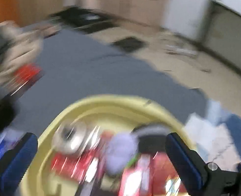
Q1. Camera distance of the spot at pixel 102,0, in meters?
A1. The camera is 1.701m from the spot at pixel 102,0.

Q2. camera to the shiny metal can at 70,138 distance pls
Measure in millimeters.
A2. Estimated at 206mm.

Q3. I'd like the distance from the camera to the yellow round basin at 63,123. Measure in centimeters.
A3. 24.3cm, roughly.

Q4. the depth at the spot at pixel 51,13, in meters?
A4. The camera is 1.670m from the spot at pixel 51,13.

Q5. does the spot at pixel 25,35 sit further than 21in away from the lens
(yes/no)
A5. no

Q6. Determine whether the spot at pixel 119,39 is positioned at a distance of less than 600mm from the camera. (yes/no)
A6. no

